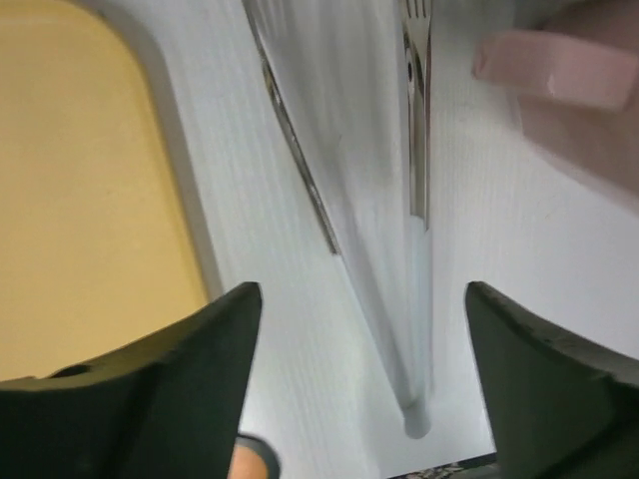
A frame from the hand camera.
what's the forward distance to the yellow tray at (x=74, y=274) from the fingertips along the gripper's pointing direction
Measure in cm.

3.6cm

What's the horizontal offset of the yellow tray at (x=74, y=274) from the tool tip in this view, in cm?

left by 13.9cm

